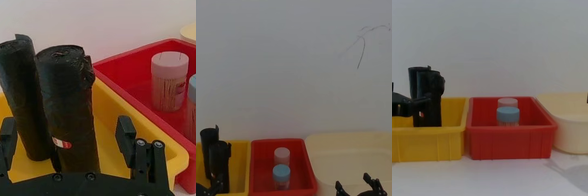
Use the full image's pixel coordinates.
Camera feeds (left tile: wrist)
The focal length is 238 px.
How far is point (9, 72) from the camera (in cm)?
25.1
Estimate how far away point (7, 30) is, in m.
0.405
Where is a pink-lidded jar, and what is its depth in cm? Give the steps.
Position in the image: (168, 77)
Edge pixels: (169, 51), (169, 112)
Span in pixels = 112 − 51 = 61 px
True span ≈ 9.2 cm
Depth = focal length × true span ÷ span in pixels = 238 × 9.2 ÷ 61 = 35.9 cm
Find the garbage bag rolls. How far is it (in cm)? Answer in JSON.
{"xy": [68, 114], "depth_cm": 21.6}
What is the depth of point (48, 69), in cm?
19.6
